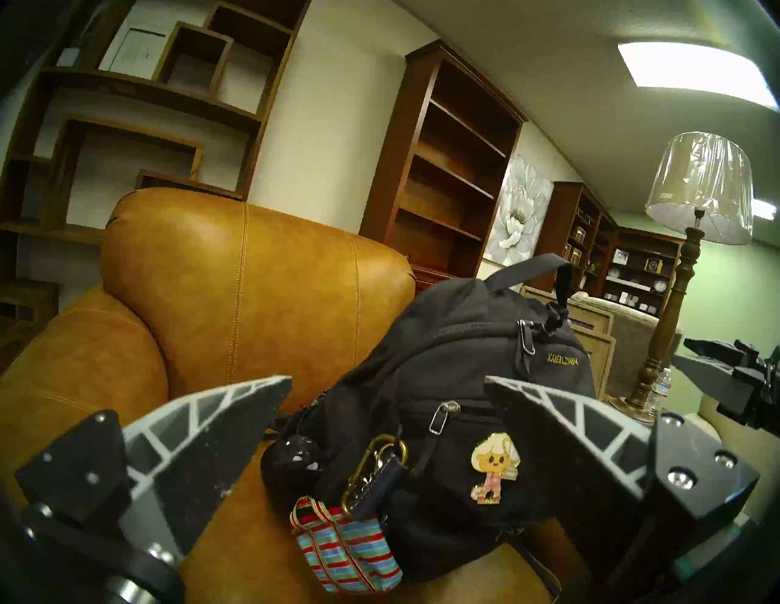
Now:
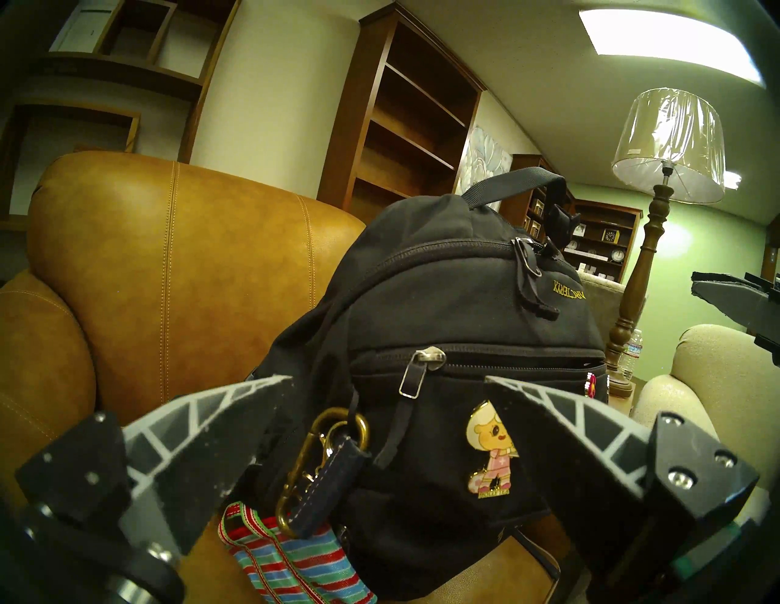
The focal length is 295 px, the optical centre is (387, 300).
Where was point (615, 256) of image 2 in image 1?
[657, 286]
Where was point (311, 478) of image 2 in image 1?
[366, 480]
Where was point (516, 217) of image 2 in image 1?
[556, 244]
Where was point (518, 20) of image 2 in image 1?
[559, 53]
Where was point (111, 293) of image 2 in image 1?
[188, 317]
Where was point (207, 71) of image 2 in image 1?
[265, 108]
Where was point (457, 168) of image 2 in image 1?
[497, 197]
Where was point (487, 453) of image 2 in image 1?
[484, 474]
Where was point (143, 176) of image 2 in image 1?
[218, 217]
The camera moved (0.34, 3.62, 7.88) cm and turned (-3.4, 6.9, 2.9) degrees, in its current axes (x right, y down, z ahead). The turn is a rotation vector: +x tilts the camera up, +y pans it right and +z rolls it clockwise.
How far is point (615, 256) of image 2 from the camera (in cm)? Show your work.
Same point in image 1: (657, 286)
Lens distortion: too large to triangulate
Depth ≈ 364.9 cm
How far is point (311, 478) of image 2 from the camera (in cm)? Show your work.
Same point in image 1: (366, 480)
Lens distortion: too large to triangulate
Depth ≈ 14.8 cm
